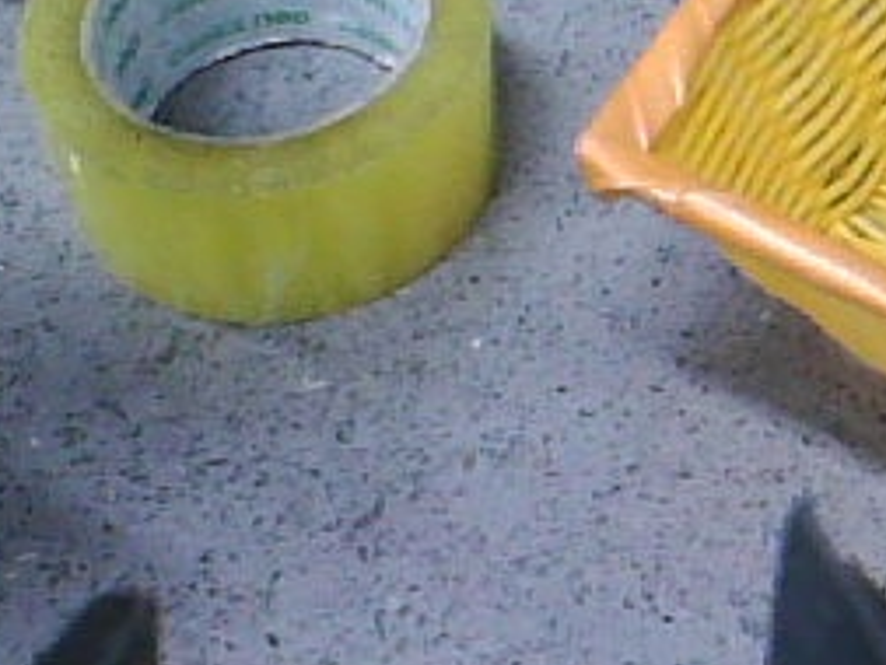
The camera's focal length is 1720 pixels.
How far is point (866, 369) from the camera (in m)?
0.384
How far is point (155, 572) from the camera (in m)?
0.364
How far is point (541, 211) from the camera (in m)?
0.420
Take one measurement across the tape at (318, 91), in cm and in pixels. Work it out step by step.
Real span ~ 10.2 cm
Edge pixels: (38, 103), (492, 85)
Span in the image = sqrt((492 - 38)**2 + (103 - 85)**2) = 454 px
